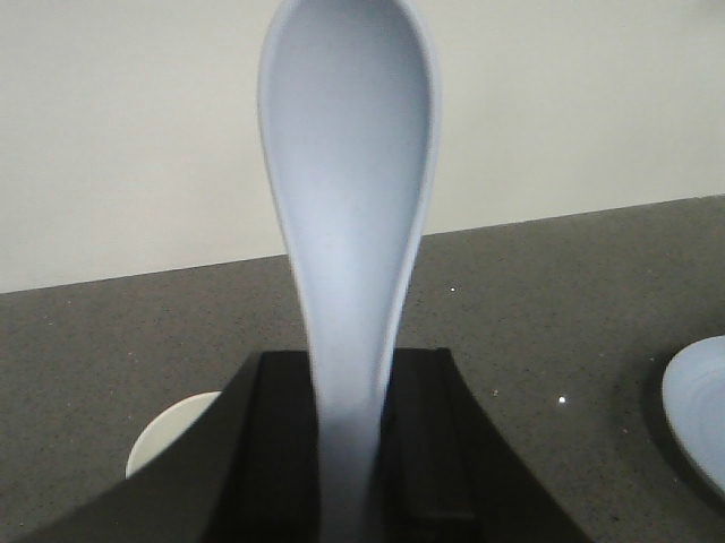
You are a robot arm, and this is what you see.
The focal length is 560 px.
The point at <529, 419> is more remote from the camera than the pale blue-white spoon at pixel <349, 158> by 15.4 inches.
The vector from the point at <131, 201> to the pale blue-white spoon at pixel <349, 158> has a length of 23.0 inches.
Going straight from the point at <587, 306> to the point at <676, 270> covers 5.5 inches.
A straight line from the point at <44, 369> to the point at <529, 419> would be 18.2 inches long.
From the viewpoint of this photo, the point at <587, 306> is 24.5 inches away.
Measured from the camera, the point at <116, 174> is 24.2 inches away.
